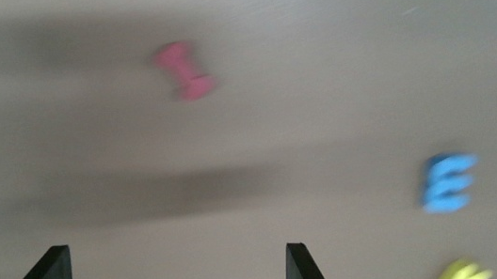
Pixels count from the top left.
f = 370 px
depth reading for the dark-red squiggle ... 8.0 inches
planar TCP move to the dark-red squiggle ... 0.0 inches right, 3.2 inches up
